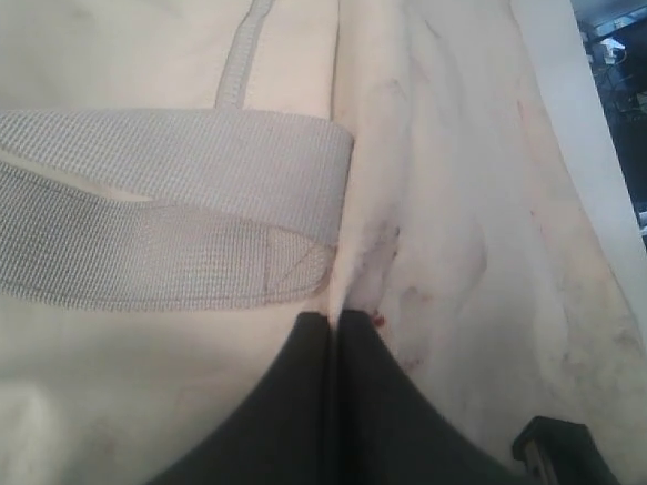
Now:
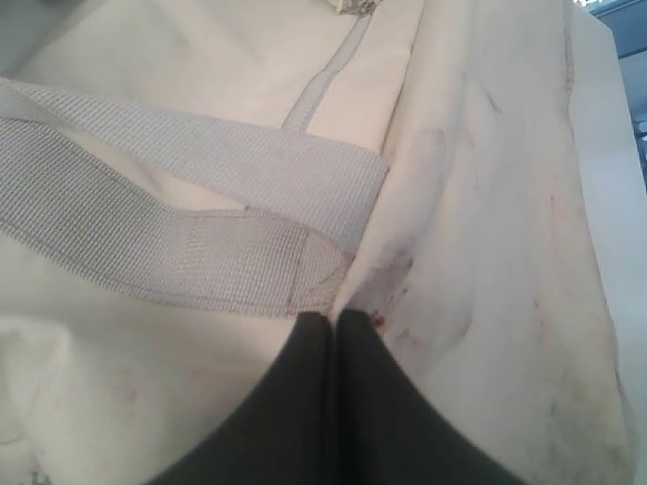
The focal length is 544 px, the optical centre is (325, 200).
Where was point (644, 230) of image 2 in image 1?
[599, 135]
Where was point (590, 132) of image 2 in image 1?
[533, 40]
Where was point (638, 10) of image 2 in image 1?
out of view
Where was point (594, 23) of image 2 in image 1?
out of view
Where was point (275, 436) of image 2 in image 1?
on the gripper
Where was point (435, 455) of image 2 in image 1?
on the gripper
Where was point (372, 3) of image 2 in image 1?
out of view
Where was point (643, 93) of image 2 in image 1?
out of view
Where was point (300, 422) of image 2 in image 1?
on the gripper
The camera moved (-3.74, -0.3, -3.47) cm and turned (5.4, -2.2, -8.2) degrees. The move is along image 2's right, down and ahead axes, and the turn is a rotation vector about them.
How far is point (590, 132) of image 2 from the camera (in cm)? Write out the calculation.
Match in image 1: (533, 40)
Lens distortion: small
With the camera's turn undone = (533, 40) rotated by (-5.4, 2.2, 8.2) degrees = (570, 124)
Disparity in x = 570 - 590 = -20 px
Pixels from centre = 570 - 325 = 245 px
Depth = (focal length * move right - pixels from centre * move ahead) / disparity = (544 * (-3.74) - 245 * (-3.47)) / (-20) = (-2034.56 - (-850.15)) / (-20) = -1184.41 / (-20) = 59.2 cm
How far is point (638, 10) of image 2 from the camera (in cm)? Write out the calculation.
Match in image 1: out of view, so can't triangulate
Estimated depth ~ 190.8 cm
